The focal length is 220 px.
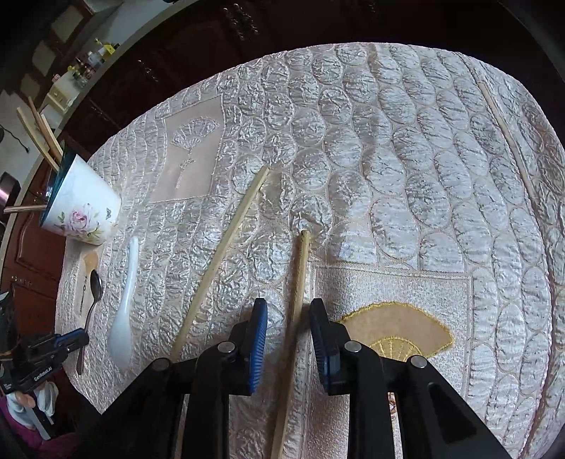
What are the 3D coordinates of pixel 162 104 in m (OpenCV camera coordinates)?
(-0.176, -0.212, 0.226)

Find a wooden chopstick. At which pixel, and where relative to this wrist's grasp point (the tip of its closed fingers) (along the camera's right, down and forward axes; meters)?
[298,279], offset (0.008, -0.019, 0.006)

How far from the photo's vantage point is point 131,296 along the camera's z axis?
0.182 m

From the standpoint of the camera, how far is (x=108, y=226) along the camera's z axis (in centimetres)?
24.4

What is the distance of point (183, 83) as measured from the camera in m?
0.617

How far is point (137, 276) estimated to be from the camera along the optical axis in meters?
0.187

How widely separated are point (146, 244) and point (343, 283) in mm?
198

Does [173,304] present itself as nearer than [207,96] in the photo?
Yes

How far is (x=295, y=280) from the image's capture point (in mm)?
136

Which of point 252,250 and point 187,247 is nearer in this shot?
point 252,250

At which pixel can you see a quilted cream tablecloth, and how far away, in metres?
(388, 141), 0.145 metres

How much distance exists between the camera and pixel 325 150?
6.42 inches

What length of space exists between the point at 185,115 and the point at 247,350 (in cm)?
27.7

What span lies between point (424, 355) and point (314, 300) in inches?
2.91

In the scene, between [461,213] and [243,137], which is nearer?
[461,213]

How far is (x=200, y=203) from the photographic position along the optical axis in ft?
0.620

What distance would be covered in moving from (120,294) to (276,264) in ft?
0.622

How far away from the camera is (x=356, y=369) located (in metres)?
0.067

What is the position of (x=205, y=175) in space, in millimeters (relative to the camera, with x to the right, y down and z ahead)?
(-79, -76, 199)
